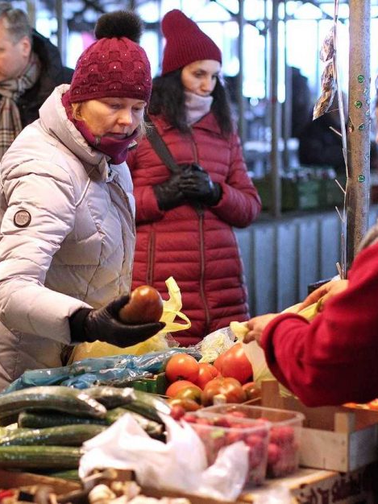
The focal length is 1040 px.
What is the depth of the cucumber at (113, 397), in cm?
278.3
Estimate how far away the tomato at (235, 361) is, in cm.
322.3
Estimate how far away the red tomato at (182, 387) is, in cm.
310.5
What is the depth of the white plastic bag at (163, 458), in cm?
239.1
